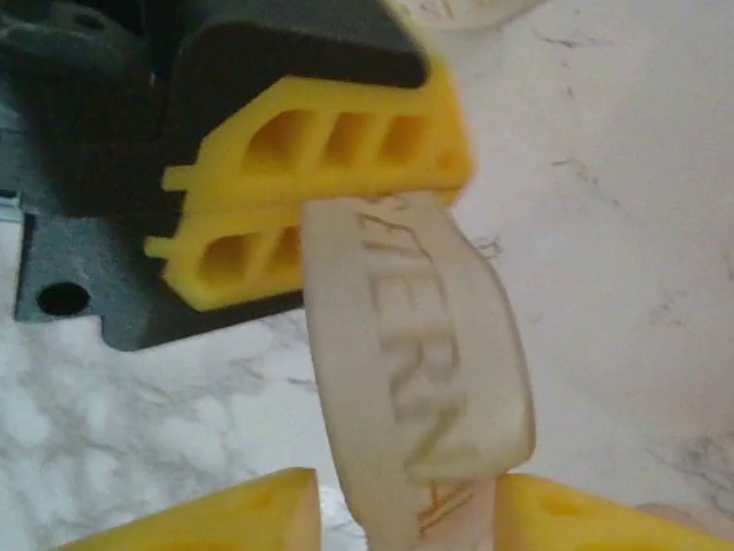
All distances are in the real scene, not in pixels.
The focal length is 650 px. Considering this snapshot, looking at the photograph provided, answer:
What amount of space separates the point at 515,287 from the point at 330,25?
13.8 centimetres

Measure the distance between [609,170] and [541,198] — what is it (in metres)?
0.022

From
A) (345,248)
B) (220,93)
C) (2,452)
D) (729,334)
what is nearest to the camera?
(220,93)

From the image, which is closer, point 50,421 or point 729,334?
point 729,334

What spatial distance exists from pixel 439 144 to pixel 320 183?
0.075 feet

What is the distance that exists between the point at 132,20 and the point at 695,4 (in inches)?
6.72

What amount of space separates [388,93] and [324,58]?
0.014 meters

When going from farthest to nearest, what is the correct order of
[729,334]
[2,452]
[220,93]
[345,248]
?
1. [2,452]
2. [729,334]
3. [345,248]
4. [220,93]

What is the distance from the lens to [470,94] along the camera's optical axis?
0.214 m

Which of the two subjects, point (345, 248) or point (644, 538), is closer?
point (644, 538)

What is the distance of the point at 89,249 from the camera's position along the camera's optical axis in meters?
0.077

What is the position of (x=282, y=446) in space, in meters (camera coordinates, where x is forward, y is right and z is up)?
(0.235, -0.030, -0.061)

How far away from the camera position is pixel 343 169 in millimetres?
90

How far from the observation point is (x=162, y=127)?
2.62 inches

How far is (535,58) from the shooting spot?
0.670 feet

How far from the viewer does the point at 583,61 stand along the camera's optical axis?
197 mm

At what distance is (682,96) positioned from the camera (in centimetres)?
18.1

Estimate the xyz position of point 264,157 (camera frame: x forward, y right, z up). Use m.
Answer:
(0.082, -0.013, 0.015)

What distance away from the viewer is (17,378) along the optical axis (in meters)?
0.311

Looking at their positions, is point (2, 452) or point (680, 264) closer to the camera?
point (680, 264)

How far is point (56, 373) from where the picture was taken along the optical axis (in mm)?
298

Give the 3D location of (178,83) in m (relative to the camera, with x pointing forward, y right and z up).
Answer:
(0.064, -0.018, 0.019)

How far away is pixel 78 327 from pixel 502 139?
20.4 centimetres
